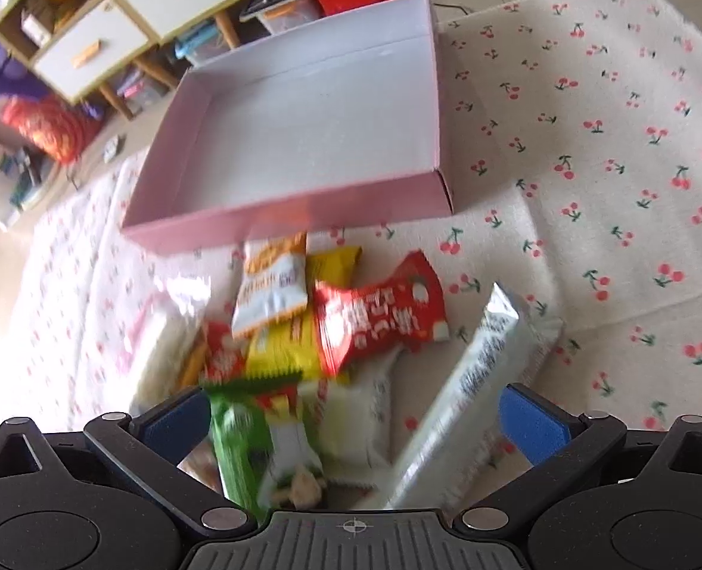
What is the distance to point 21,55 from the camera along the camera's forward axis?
2.942ft

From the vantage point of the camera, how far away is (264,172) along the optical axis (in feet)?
1.127

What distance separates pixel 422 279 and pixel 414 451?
8.7 cm

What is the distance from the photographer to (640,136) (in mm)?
226

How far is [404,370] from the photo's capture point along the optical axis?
9.24 inches

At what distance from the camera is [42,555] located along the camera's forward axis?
0.041 meters

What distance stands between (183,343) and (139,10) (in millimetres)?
1052

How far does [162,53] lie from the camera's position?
108.0 cm

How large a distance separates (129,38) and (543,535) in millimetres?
1289

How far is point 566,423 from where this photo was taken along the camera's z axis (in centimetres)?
8.9

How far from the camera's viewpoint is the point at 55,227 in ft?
1.591

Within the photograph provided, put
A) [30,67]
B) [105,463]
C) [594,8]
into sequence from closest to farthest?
[105,463]
[594,8]
[30,67]

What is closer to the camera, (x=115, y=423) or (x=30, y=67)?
(x=115, y=423)

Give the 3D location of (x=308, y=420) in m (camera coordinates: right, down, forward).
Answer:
(-0.022, 0.072, 0.228)

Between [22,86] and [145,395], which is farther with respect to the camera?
[22,86]

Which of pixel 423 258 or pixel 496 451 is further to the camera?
pixel 423 258

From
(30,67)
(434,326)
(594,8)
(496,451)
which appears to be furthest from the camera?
(30,67)

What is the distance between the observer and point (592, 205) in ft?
0.740

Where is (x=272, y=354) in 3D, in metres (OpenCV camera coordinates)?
(-0.043, 0.037, 0.238)

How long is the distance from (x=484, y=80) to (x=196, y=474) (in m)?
0.327

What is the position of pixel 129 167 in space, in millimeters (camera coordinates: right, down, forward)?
(-252, -133, 449)

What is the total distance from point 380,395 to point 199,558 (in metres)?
0.177

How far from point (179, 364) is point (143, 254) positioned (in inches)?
6.53
